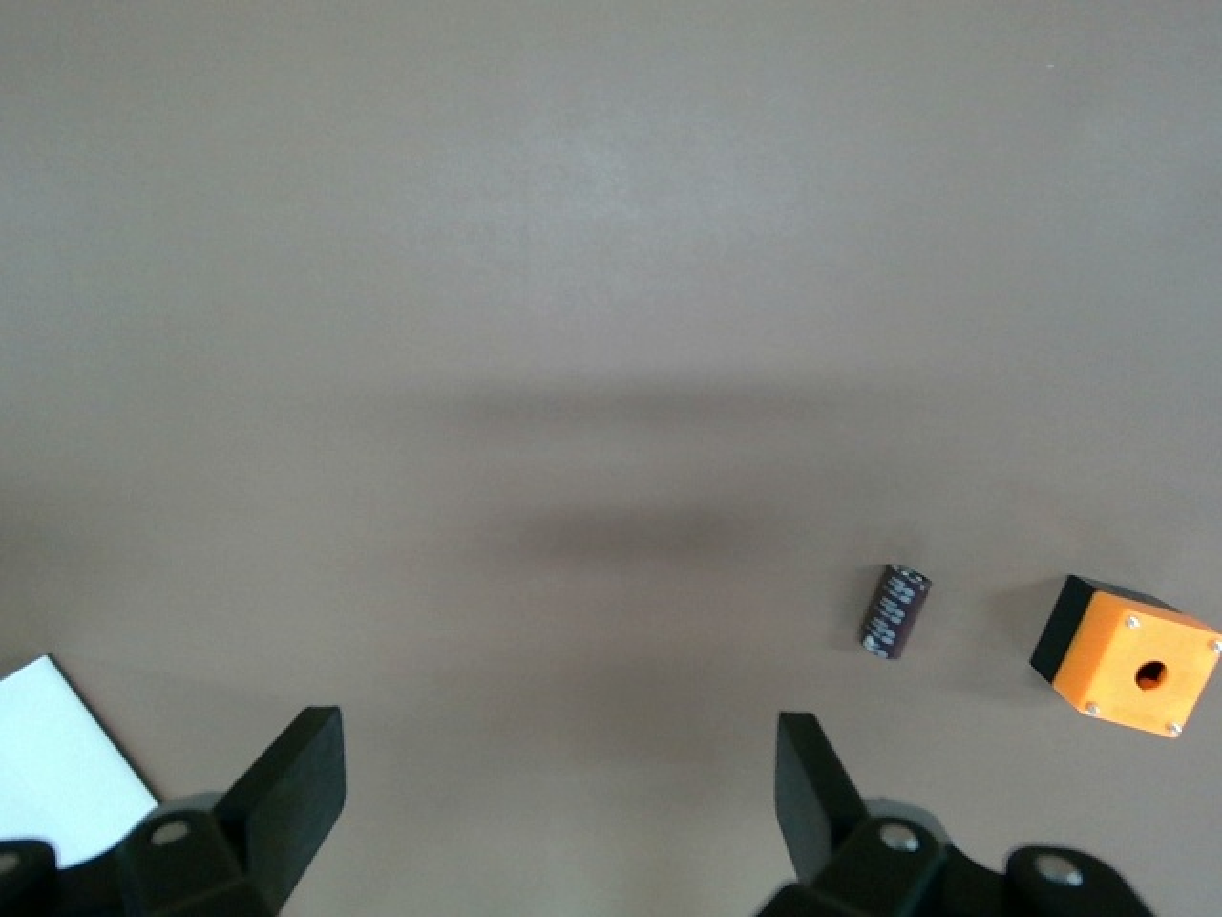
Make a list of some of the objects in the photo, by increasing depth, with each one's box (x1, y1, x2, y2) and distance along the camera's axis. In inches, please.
1. orange and black box: [1031, 575, 1222, 737], 18.7 in
2. black cylindrical capacitor: [861, 565, 932, 659], 20.0 in
3. white rectangular board: [0, 655, 157, 867], 21.0 in

